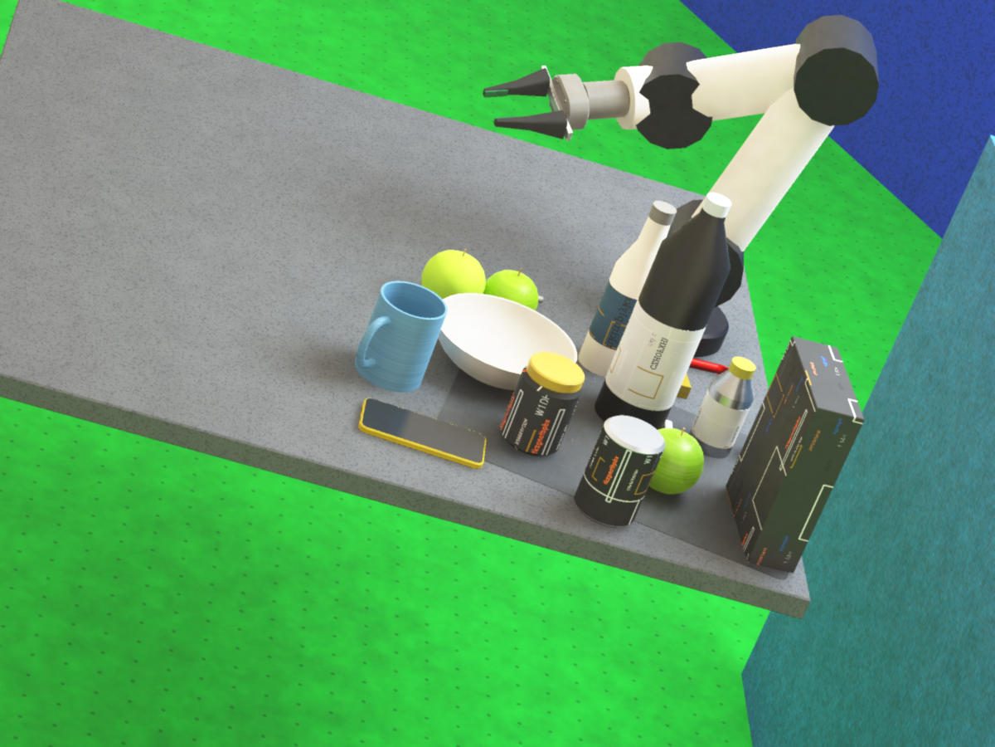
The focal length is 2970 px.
Query: camera to the surface at (363, 397) distance pls
A) 11.3 ft B) 23.8 ft
Result: A) 11.3 ft
Query: What depth would a depth sensor at the camera report for the jar at pixel (542, 404)?
A) 11.2 ft B) 3.3 ft C) 6.1 ft
Result: A) 11.2 ft
Query: Using depth, how far is the mug at pixel (400, 336) from the box at pixel (793, 454)?
A) 0.7 ft B) 1.6 ft
Result: B) 1.6 ft
Query: quick check: the mug at pixel (400, 336) or the surface at (708, 182) closer to cam?
A) the surface at (708, 182) B) the mug at pixel (400, 336)
Result: B) the mug at pixel (400, 336)
Query: Identify whichever of the surface at (522, 550) and the surface at (307, 270) lies farther from the camera.
A) the surface at (522, 550) B) the surface at (307, 270)
Result: A) the surface at (522, 550)
Query: Given 7.5 ft, is the box at pixel (793, 454) nearer the camera than that?
A) No B) Yes
Result: A) No
Query: Distance of the bottle at pixel (724, 409) from the lens?
A) 24.5 ft B) 51.2 ft C) 5.6 ft D) 11.7 ft
Result: D) 11.7 ft
